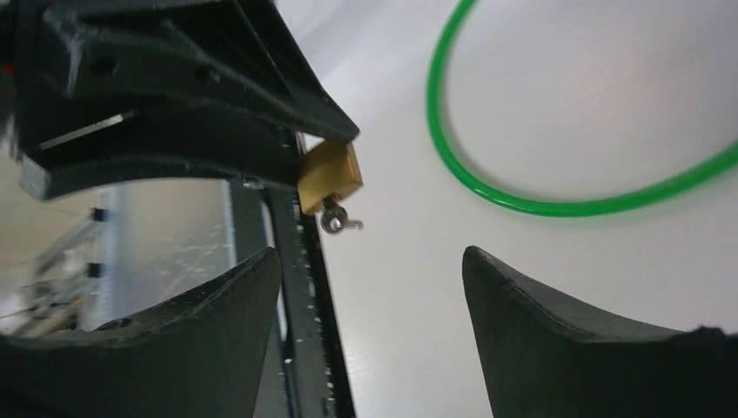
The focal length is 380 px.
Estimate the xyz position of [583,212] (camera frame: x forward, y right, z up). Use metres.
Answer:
(0.283, 0.161, -0.003)

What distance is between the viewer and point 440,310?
0.335m

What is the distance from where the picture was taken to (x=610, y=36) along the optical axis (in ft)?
1.018

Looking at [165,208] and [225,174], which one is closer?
[225,174]

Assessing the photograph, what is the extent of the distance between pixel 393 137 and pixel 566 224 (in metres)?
0.196

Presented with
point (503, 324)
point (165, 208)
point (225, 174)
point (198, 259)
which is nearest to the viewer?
point (503, 324)

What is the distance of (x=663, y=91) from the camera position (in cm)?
28.0

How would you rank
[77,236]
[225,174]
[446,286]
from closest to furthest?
[225,174], [446,286], [77,236]

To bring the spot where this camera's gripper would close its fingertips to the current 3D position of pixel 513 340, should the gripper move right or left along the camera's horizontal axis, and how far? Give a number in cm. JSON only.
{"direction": "right", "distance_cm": 3.7}

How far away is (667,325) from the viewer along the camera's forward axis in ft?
0.808

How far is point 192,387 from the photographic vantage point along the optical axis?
0.077 metres

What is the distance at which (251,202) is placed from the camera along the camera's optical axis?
51.3cm

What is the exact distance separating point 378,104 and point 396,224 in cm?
14.8

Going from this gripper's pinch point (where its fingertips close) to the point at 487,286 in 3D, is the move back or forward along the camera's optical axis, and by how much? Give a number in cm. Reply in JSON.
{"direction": "back", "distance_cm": 3.4}

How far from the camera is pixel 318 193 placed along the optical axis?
0.621 feet

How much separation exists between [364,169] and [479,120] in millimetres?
135

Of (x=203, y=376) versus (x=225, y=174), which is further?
(x=225, y=174)

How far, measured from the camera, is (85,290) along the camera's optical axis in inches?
29.05

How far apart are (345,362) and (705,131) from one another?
14.26 inches

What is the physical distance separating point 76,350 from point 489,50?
400 mm

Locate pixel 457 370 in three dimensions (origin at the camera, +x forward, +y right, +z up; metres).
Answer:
(0.315, 0.072, -0.136)

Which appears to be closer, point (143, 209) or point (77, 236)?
point (143, 209)

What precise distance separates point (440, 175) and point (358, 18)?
0.262 meters

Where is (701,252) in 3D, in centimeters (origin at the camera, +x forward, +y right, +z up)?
(24.6, 21.9, -2.9)

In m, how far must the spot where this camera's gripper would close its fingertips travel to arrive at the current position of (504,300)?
0.061

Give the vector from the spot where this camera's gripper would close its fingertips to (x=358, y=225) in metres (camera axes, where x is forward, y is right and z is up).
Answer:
(0.237, -0.013, 0.001)

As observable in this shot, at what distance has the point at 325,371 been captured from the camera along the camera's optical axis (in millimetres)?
384
